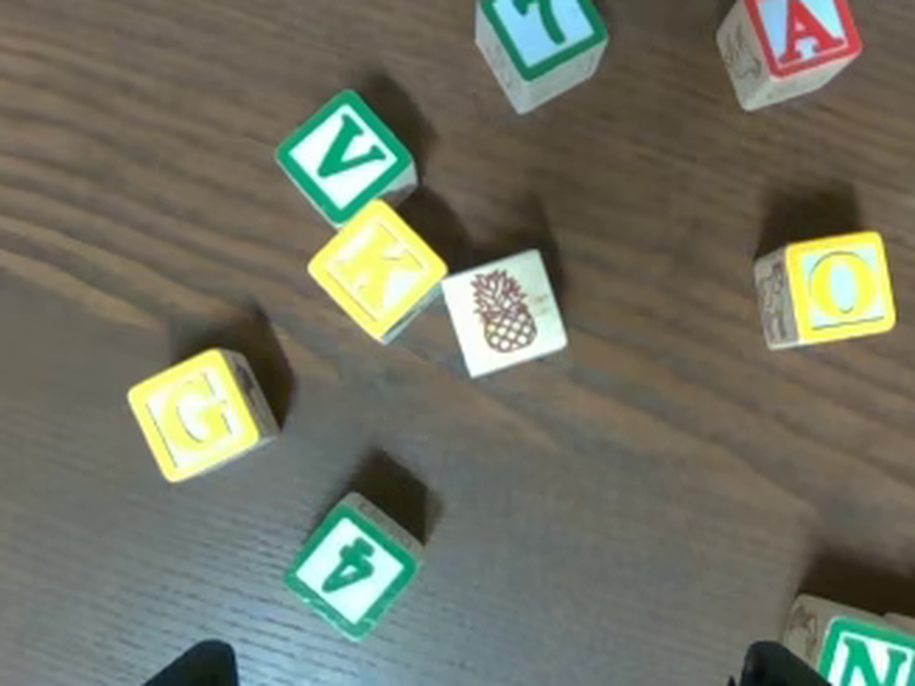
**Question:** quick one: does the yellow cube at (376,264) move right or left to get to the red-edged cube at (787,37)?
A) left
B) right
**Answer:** B) right

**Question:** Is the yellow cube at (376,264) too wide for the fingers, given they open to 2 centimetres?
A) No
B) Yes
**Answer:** B) Yes

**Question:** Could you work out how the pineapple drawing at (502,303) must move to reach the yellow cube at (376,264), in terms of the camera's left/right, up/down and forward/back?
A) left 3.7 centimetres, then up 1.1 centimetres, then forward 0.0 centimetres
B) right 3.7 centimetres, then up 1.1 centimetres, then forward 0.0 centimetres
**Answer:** A) left 3.7 centimetres, then up 1.1 centimetres, then forward 0.0 centimetres

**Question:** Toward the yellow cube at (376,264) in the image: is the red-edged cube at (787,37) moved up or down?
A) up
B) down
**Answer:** B) down

